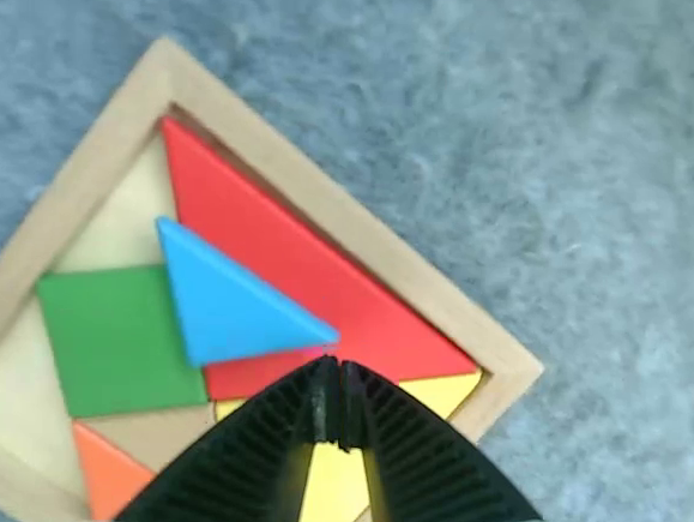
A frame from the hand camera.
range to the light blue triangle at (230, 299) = 13 centimetres
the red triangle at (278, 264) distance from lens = 13 centimetres
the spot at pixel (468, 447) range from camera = 9 centimetres
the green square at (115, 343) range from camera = 13 centimetres
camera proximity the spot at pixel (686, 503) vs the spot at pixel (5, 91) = the spot at pixel (5, 91)
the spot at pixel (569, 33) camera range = 13 centimetres
